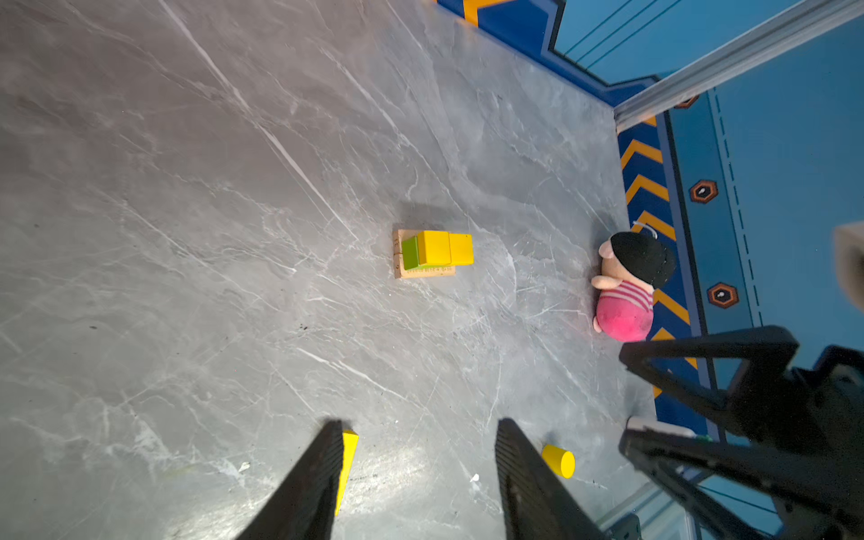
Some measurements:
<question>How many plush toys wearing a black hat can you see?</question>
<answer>Just one</answer>
<question>Compute the distance between the fingertips and the spot at 410,252. Give it in centimeters. Round it. Digits only.</question>
<answer>23</answer>
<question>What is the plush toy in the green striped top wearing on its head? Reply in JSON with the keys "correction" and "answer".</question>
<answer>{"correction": "The plush toy's striped top is pink, not green.", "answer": "a black hat"}</answer>
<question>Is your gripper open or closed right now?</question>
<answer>Open</answer>
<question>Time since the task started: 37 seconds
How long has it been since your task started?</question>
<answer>37 seconds</answer>
